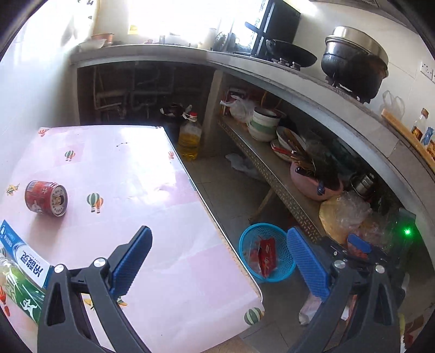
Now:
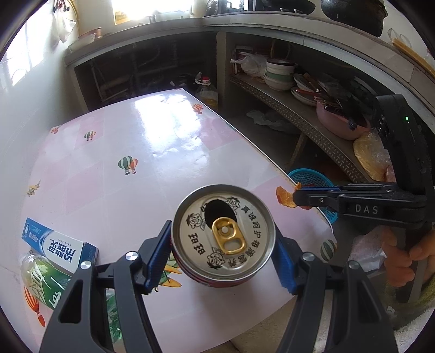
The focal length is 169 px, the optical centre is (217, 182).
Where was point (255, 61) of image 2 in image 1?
[243, 107]
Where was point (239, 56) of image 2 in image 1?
[230, 99]
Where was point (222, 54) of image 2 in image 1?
[215, 93]
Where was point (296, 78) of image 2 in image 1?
[278, 132]
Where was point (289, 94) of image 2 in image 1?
[268, 146]
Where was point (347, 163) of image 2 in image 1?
[309, 225]
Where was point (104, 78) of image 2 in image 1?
[103, 86]
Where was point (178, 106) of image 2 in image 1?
[152, 150]
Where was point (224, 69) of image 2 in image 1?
[212, 108]
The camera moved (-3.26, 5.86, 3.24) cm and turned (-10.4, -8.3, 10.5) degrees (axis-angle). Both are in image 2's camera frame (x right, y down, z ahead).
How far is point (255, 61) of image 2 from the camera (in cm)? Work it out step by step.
Match in image 1: (243, 107)
Lens distortion: too large to triangulate
Depth ≈ 76.3 cm
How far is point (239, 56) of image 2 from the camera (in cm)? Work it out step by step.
Match in image 1: (230, 99)
Lens distortion: too large to triangulate
Depth ≈ 78.5 cm
